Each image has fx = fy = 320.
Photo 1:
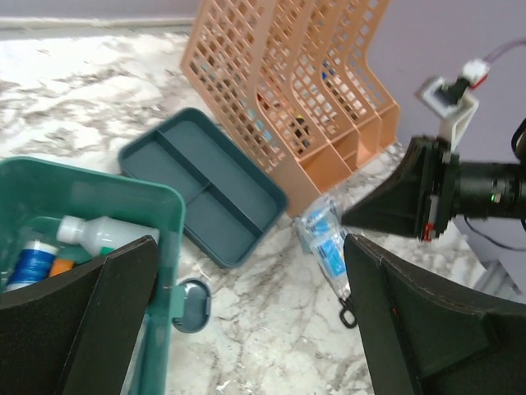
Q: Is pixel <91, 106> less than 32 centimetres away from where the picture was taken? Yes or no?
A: no
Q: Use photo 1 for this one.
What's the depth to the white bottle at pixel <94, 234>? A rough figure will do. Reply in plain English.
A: Maybe 34 centimetres.
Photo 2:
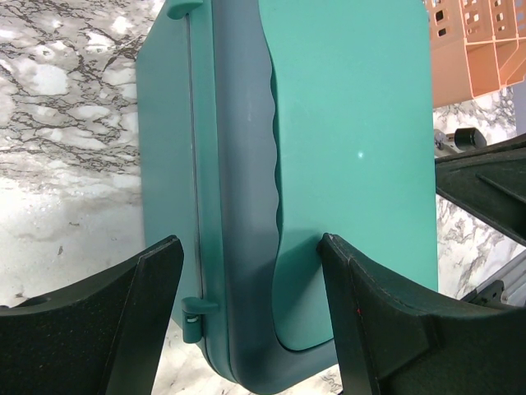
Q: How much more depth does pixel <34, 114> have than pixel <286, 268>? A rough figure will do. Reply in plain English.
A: Pixel <34, 114> is 8 centimetres farther back.
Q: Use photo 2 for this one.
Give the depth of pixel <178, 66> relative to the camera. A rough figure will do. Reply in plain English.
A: The depth is 15 centimetres.
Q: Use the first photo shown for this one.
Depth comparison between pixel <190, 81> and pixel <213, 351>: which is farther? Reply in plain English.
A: I'd go with pixel <190, 81>.
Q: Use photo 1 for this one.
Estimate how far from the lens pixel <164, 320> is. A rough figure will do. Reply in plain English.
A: I'd estimate 28 centimetres.
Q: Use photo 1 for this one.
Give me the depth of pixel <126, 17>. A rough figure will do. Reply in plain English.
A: Pixel <126, 17> sits about 53 centimetres away.
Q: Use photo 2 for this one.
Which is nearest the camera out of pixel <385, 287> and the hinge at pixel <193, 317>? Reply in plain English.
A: The closer one is pixel <385, 287>.
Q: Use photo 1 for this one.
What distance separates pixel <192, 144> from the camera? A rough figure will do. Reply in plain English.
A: It's roughly 49 centimetres from the lens.
